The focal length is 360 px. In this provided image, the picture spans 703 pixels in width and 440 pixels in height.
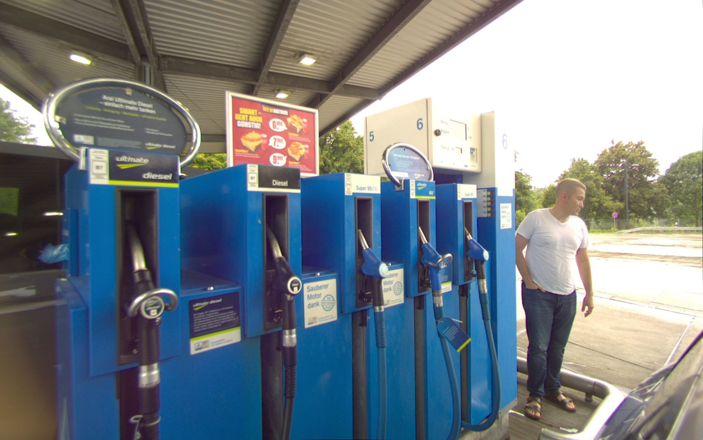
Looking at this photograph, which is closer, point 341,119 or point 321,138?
point 341,119

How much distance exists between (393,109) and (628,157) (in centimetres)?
6224

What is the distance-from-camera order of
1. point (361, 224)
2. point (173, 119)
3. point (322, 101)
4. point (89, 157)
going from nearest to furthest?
point (173, 119)
point (322, 101)
point (361, 224)
point (89, 157)

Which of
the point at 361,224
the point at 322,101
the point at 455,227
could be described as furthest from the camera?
the point at 455,227

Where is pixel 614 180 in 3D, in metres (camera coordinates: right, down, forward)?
(37.14, -4.71, 50.46)

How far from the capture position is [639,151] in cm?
4831

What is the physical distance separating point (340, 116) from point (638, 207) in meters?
60.4

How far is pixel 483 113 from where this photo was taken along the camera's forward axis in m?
2.26

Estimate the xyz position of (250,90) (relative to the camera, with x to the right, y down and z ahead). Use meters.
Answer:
(-0.39, -0.49, 1.48)

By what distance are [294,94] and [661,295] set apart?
27.9ft

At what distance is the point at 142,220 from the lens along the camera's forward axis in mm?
1262

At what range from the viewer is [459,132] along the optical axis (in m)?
1.98

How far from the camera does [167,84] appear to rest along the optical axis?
3.33 feet

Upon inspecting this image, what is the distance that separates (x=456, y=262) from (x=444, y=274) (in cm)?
240

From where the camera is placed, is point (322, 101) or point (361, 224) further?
point (361, 224)

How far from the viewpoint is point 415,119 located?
1.96m

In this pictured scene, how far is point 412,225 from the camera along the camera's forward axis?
87.3 inches

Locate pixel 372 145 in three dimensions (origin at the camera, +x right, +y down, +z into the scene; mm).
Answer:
(161, -426, 2277)

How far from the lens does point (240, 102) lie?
4.57 feet

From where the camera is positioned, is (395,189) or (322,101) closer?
(322,101)

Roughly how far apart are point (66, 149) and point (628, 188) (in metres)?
61.0

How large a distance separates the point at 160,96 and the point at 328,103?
657 mm

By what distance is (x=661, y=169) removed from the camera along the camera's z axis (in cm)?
4750
